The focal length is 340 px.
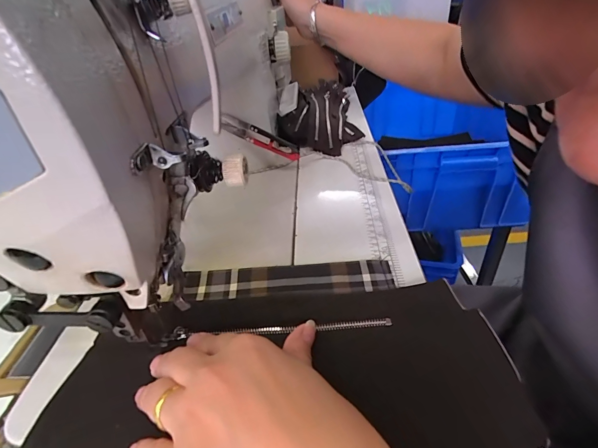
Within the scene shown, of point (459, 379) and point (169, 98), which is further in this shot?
point (459, 379)

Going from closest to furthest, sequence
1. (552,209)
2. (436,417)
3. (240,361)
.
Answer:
(240,361)
(436,417)
(552,209)

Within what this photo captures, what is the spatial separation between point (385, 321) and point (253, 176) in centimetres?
27.7

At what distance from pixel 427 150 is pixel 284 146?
311 millimetres

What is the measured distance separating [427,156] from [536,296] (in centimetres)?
40.6

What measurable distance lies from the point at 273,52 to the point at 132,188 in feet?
1.323

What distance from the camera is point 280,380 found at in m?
0.164

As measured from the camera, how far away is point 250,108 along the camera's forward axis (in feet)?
1.418

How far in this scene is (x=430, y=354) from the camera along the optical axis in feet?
0.763

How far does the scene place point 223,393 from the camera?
15.7cm

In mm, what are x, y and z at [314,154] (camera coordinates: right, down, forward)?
(22, -98, 487)

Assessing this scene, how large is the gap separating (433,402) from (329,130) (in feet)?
1.328

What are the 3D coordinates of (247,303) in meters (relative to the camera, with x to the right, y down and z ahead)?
(-0.041, 0.063, 0.273)

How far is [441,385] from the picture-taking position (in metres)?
0.218

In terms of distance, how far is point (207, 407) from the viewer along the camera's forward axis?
0.155m

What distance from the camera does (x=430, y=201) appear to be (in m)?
0.688

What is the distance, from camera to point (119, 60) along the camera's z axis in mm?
142

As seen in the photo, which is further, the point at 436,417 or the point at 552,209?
the point at 552,209

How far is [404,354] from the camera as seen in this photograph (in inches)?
9.34

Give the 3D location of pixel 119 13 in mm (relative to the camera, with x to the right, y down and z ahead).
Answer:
(-76, -89, 146)

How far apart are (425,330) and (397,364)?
3.1cm

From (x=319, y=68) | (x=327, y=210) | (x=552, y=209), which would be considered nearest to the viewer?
(x=552, y=209)

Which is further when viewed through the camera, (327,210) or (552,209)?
(327,210)
